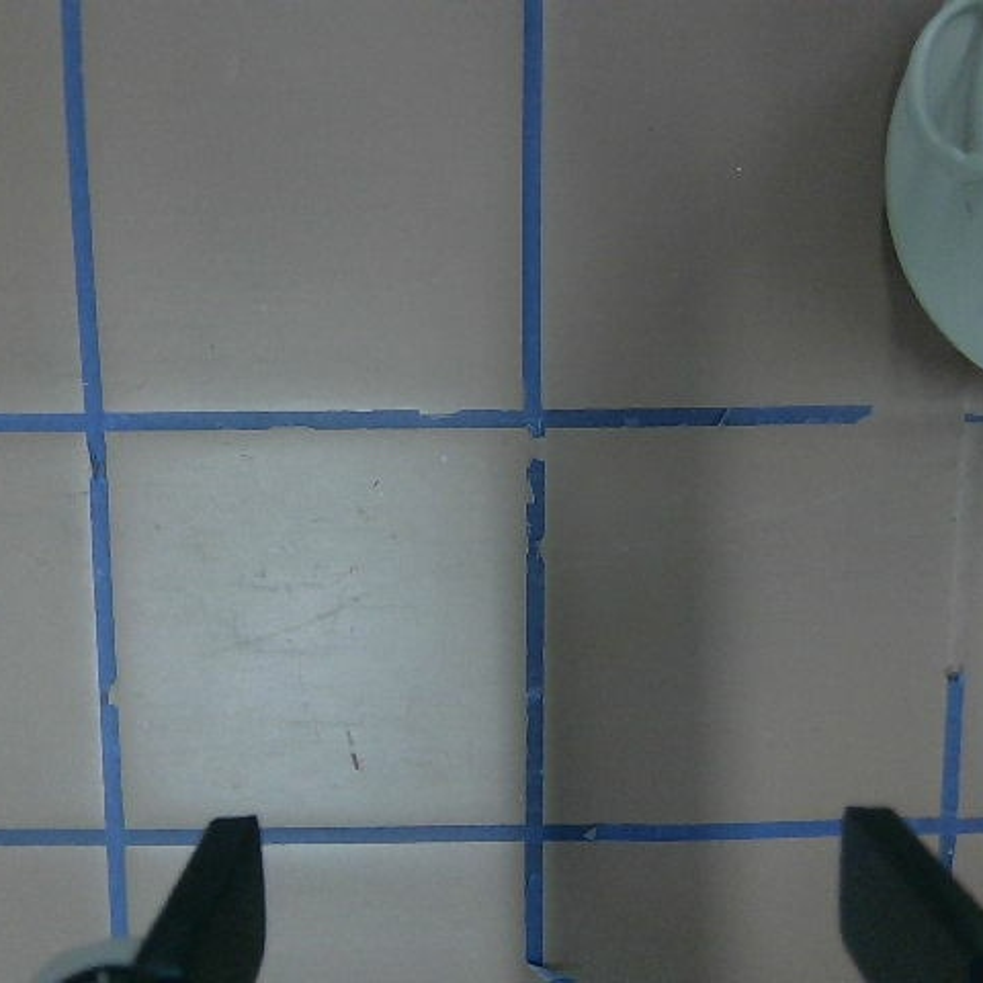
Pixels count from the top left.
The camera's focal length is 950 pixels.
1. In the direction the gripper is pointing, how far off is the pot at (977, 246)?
approx. 29.2 cm
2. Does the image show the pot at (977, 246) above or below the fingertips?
above
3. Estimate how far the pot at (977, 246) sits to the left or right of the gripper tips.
21.7 cm to the right
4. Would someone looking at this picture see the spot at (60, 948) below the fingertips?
yes
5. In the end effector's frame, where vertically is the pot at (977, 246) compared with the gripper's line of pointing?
13.9 cm up
